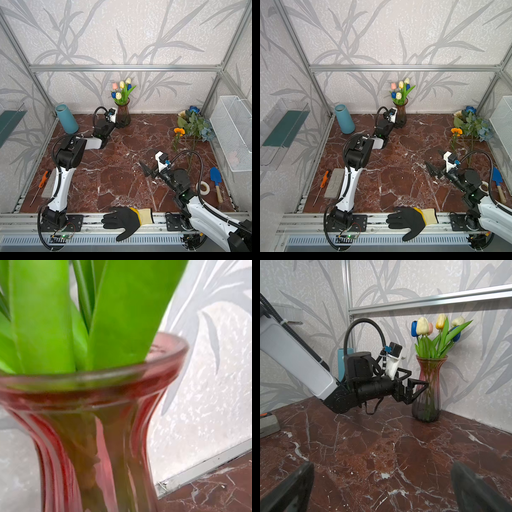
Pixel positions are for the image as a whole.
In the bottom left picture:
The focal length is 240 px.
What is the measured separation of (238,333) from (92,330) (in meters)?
0.372

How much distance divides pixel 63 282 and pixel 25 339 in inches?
0.83

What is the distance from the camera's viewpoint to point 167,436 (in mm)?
362

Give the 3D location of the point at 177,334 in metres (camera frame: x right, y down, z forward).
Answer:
(0.070, -0.064, 0.331)

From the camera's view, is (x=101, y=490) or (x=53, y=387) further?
(x=101, y=490)

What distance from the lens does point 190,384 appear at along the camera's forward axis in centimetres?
36.5

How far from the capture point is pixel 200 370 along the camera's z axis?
1.207 ft

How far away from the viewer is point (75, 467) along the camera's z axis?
0.371 feet

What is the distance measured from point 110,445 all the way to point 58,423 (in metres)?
0.031

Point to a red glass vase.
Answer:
[96, 449]

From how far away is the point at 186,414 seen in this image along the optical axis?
372 mm

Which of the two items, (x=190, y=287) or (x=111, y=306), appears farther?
(x=190, y=287)

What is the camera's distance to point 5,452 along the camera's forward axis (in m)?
0.245

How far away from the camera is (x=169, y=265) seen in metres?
0.068

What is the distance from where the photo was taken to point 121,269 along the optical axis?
0.223 feet

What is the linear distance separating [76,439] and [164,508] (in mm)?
243

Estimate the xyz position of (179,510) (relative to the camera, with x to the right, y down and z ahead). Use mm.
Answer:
(67, 148, 292)
